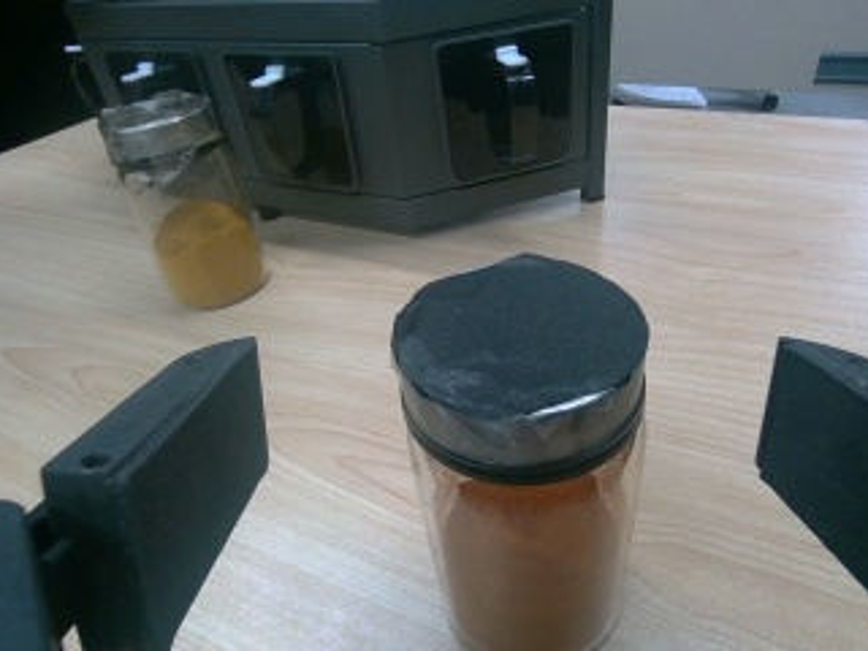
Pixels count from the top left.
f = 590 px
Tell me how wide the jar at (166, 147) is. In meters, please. About 0.050m
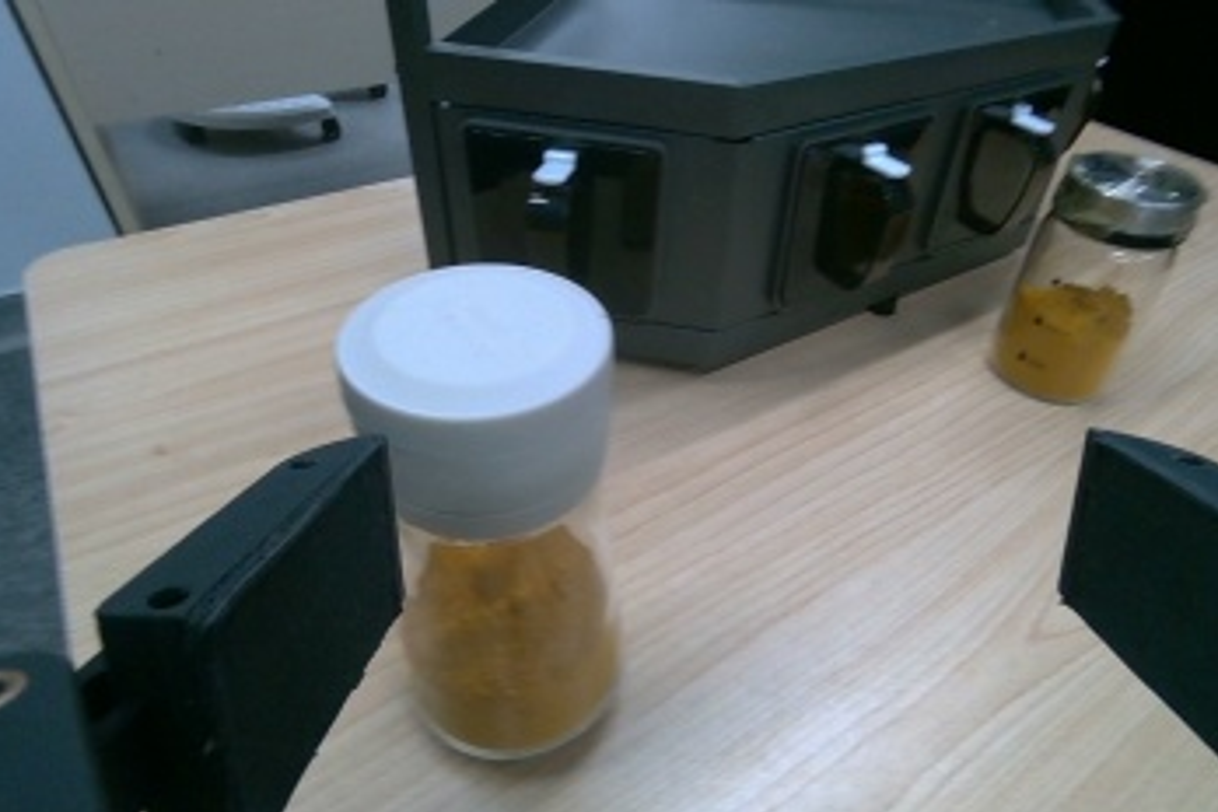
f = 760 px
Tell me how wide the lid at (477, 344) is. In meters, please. About 0.054m
